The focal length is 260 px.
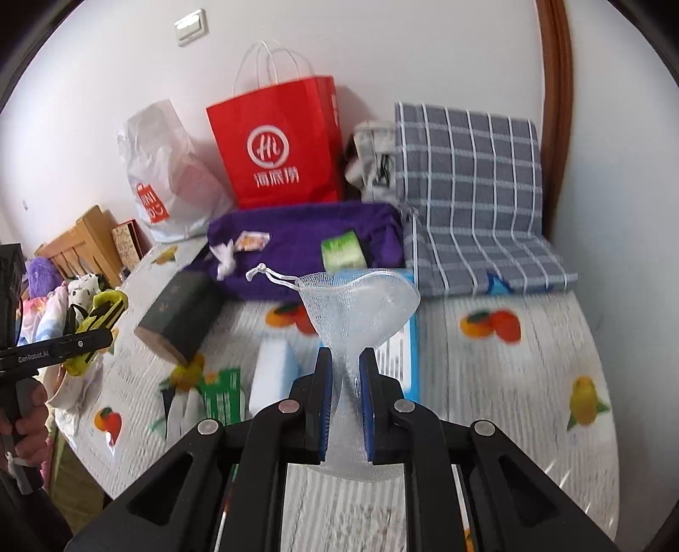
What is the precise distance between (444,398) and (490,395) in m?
0.050

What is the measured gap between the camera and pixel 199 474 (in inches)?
1.71

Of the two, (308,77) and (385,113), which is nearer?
(308,77)

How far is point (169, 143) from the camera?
1.182 ft

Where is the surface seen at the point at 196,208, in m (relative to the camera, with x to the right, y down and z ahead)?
(-0.313, -0.169, 0.470)

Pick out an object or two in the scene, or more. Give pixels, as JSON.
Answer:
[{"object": "mesh bag", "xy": [360, 305]}]

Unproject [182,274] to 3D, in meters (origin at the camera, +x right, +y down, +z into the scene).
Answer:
(-0.236, -0.021, 0.328)

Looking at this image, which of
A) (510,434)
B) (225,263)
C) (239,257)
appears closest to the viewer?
(510,434)

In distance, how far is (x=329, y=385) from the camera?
0.089 meters

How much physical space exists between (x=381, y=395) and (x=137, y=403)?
36.2cm

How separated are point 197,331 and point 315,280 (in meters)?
0.249

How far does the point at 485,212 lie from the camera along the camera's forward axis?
371 mm

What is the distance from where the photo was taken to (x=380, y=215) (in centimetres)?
41.1

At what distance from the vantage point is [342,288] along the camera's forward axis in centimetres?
13.8

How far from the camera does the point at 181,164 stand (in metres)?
0.410

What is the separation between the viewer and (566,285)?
28.2cm

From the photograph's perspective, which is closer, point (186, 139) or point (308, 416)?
point (308, 416)

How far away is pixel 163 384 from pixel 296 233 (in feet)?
1.102
